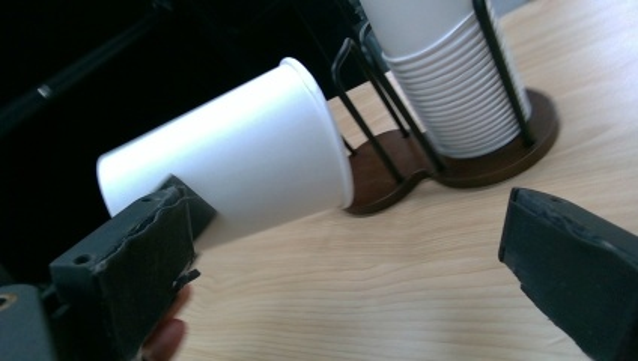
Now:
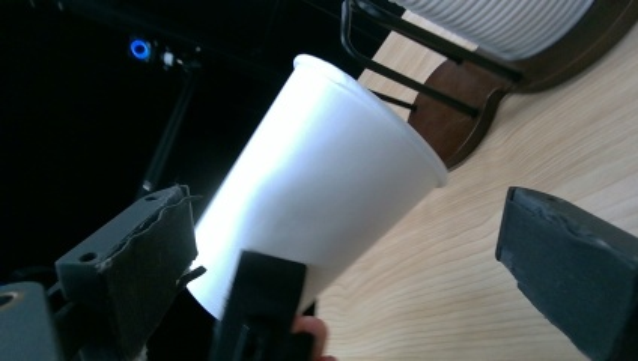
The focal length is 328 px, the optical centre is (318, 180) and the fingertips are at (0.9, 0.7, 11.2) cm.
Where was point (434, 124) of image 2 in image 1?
[364, 173]
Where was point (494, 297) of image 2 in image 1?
[350, 330]
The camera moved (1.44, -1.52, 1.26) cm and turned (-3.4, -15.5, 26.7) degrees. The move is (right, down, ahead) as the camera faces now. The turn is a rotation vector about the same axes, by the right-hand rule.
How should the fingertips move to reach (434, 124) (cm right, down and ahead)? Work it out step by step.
Match in image 1: (364, 173)
Lens distortion: small
With the camera's turn undone = (364, 173) rotated by (3.4, 15.5, -26.7) degrees = (444, 110)
Shift in y = 110 - 124 = -14 px
Pixels from centre = 110 - 180 = -70 px
Depth = (focal length · move down - pixels from centre · move ahead) / shift = (328 · (-1.52) - (-70) · 1.26) / (-14) = (-498.56 - (-88.2)) / (-14) = -410.36 / (-14) = 29.3 cm
Right of the camera = (x - centre x) · depth / focal length = (434 - 318) · 29.3 / 328 = 10.4 cm
Down from the camera = (y - centre y) · depth / focal length = (124 - 180) · 29.3 / 328 = -5.0 cm
Offset = (right, down, depth) - fingertips = (10.4, -5.0, 29.3) - (0.9, 0.7, 11.2) = (9.5, -5.7, 18.1) cm
Between the fingers? no
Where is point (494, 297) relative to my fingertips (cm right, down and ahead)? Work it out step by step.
Match in image 1: (350, 330)
Lens distortion: small
With the camera's turn undone = (350, 330) rotated by (3.4, 15.5, -26.7) degrees = (506, 267)
Shift in y = 267 - 297 = -30 px
Pixels from centre = 267 - 180 = 87 px
Depth = (focal length · move down - pixels from centre · move ahead) / shift = (328 · (-1.52) - 87 · 1.26) / (-30) = (-498.56 - 109.62) / (-30) = -608.18 / (-30) = 20.3 cm
Right of the camera = (x - centre x) · depth / focal length = (494 - 318) · 20.3 / 328 = 10.9 cm
Down from the camera = (y - centre y) · depth / focal length = (297 - 180) · 20.3 / 328 = 7.2 cm
Offset = (right, down, depth) - fingertips = (10.9, 7.2, 20.3) - (0.9, 0.7, 11.2) = (10.0, 6.5, 9.1) cm
Between the fingers? no
